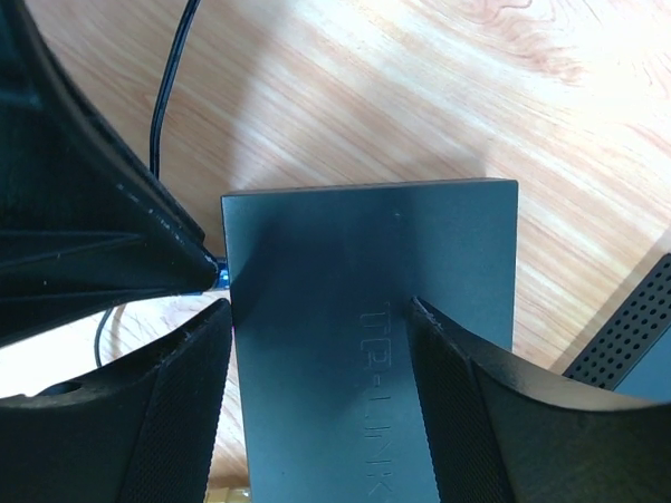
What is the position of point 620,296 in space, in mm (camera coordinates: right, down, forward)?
(122, 19, 186)

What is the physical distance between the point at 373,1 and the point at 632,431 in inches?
6.04

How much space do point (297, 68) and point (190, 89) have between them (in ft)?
0.13

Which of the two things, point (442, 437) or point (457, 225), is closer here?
point (442, 437)

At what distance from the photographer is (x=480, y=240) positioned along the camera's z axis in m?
0.15

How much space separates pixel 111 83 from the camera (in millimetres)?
151

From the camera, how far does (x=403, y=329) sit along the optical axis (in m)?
0.15

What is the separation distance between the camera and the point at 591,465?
54 mm

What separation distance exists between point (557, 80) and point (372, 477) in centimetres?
16.7

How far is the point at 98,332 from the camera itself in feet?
0.56

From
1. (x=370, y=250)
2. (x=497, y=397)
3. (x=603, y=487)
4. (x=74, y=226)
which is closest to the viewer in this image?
(x=603, y=487)

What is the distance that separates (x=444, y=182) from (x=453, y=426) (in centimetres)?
7.9

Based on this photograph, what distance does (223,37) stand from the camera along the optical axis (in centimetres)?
15.1

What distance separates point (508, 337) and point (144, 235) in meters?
0.13

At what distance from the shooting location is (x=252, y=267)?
0.472ft

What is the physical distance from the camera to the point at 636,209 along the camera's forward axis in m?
0.18

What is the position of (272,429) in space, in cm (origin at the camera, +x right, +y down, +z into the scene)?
(-2.3, 6.5, 15.7)

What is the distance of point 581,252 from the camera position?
0.591 feet

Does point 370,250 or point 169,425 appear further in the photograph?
point 370,250

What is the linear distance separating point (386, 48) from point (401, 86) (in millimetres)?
14

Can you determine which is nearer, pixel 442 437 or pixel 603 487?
pixel 603 487

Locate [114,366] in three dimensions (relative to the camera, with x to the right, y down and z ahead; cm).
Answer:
(-4.5, 2.4, 8.7)

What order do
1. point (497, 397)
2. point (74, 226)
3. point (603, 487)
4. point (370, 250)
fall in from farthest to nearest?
point (370, 250) > point (74, 226) > point (497, 397) > point (603, 487)
